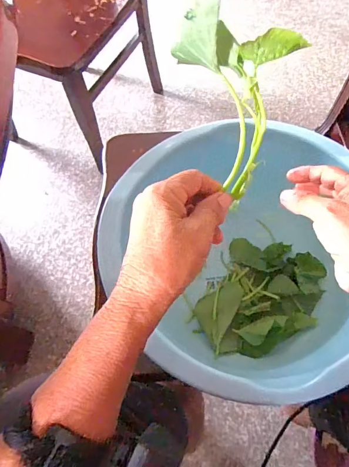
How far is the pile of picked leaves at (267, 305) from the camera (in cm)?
51.6
